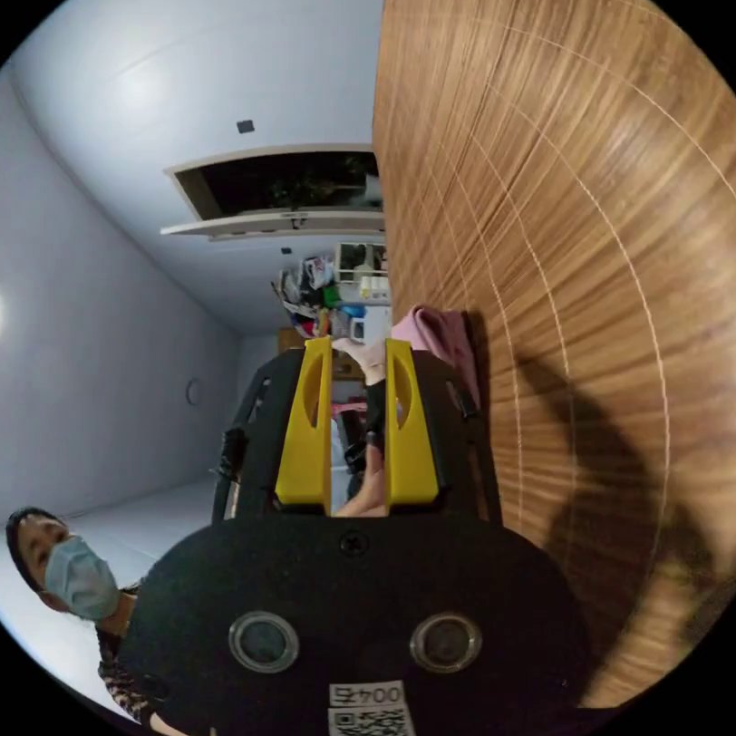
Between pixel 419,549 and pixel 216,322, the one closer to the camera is pixel 419,549.
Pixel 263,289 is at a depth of 3.59 m.
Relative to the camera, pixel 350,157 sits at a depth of 2.73 m.
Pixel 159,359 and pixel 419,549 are 4.28 m apart.
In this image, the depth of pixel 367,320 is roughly 2.90 m.
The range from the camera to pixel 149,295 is 2.64 m.
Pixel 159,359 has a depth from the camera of 2.99 m.
